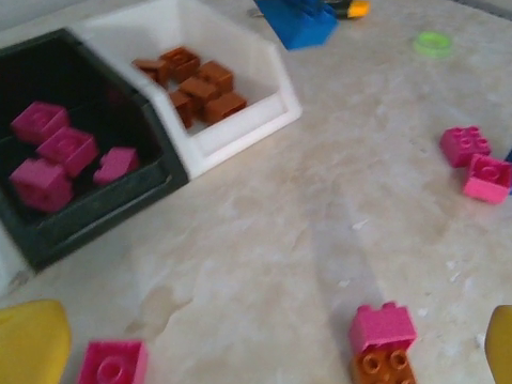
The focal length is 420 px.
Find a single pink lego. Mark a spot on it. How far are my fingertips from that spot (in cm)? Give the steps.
Where the fingertips would meet: pixel (277, 325), depth ≈ 9.4 cm
Single pink lego: pixel (111, 374), depth ≈ 23.0 cm
Ahead = object depth - fingertip depth = 23.0 - 9.4 = 13.6 cm
Right of the fingertips ≈ -9.0 cm
Down from the fingertips ≈ 7.8 cm
Total distance = sqrt(ahead^2 + right^2 + down^2) = sqrt(13.6^2 + (-9.0)^2 + 7.8^2) = 18.1 cm
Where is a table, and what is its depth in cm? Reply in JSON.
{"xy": [292, 212], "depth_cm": 33.6}
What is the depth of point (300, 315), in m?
0.278
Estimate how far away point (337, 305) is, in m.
0.283
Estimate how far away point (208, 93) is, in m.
0.382
